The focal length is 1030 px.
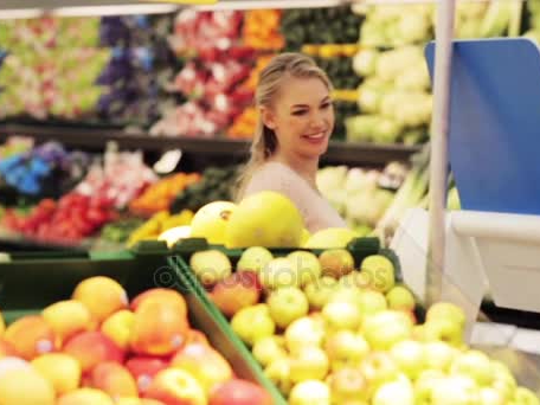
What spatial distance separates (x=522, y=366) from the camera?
71.0 inches

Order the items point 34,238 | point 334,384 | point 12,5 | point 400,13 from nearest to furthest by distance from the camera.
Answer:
point 334,384, point 12,5, point 400,13, point 34,238

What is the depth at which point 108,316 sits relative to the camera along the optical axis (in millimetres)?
1882

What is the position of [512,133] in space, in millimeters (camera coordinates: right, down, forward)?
(543, -155, 2304)

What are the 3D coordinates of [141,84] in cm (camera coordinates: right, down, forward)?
(-83, -76, 662)

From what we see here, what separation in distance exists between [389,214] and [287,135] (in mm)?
1602

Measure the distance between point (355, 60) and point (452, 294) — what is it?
3.80m

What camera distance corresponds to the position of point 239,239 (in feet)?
7.90

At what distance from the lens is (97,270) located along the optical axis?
6.69 feet

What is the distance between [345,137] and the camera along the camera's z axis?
5.75m

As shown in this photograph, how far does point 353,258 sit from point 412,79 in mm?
3522

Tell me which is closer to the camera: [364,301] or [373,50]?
[364,301]

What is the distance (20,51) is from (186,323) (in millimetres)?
5710

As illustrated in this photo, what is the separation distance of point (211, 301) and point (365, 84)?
3914 millimetres

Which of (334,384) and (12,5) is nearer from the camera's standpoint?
(334,384)

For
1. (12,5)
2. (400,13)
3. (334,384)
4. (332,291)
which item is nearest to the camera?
(334,384)

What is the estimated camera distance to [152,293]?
1908 millimetres

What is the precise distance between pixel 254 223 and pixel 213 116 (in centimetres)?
393

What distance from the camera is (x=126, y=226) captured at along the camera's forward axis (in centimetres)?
654

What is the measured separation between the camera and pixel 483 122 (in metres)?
2.35

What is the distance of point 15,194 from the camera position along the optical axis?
7.17 metres

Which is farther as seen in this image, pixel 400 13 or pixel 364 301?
pixel 400 13

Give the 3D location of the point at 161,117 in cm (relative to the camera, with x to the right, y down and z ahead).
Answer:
(-69, -54, 651)
